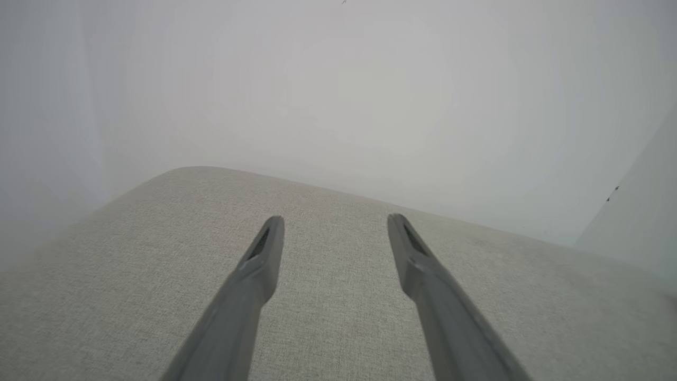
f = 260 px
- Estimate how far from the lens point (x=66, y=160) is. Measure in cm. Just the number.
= 61
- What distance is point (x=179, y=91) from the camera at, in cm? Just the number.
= 60
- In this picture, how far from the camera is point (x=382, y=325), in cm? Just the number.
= 25
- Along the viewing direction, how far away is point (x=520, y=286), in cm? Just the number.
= 34
